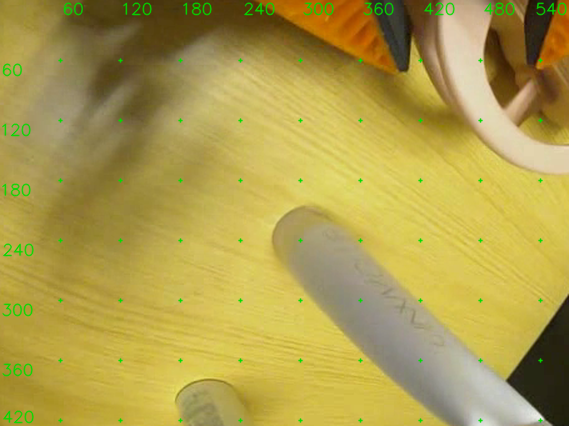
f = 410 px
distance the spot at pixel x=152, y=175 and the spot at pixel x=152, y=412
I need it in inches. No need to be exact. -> 7 inches.
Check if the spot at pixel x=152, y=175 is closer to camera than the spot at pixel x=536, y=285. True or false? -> True.
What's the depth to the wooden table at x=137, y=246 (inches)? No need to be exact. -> 7 inches.
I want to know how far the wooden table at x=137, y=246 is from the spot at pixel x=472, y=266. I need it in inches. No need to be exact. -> 9 inches.
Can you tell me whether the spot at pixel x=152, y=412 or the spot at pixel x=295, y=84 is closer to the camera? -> The spot at pixel x=295, y=84.
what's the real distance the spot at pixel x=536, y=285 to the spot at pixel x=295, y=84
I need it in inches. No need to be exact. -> 12 inches.
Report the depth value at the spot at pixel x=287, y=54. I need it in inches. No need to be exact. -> 7 inches.
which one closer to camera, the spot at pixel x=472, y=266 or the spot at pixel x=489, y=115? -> The spot at pixel x=489, y=115.
